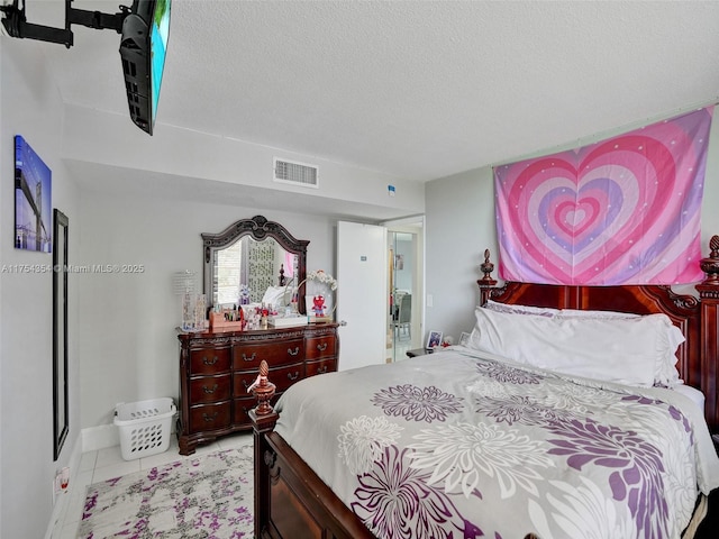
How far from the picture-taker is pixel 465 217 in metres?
3.37

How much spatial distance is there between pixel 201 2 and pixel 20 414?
174cm

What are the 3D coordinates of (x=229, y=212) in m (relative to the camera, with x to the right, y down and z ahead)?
(-1.27, -0.56, 3.41)

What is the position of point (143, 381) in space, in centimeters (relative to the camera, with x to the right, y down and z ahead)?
(-190, 98, 306)

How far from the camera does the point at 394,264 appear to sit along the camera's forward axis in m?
5.09

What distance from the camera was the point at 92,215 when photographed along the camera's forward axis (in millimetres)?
2854

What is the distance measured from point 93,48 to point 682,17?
2.44m

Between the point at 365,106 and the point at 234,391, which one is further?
the point at 234,391

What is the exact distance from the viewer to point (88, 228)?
2838 millimetres

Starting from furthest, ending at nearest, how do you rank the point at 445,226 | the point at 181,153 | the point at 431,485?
1. the point at 445,226
2. the point at 181,153
3. the point at 431,485

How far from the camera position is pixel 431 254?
3699 millimetres

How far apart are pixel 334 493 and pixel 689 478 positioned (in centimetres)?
149

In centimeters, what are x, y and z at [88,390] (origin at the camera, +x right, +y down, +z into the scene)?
(-224, 99, 287)

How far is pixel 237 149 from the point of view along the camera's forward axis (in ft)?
8.61

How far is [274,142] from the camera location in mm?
2660

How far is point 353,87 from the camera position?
186cm

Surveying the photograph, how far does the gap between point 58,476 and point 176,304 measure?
57.9 inches

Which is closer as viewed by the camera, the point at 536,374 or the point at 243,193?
the point at 536,374

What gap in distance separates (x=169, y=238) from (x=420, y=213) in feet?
8.22

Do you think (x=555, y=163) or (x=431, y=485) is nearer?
(x=431, y=485)

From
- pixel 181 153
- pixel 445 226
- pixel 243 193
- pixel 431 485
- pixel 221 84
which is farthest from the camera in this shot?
pixel 445 226

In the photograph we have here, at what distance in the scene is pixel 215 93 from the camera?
1952 millimetres

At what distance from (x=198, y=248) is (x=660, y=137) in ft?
11.8
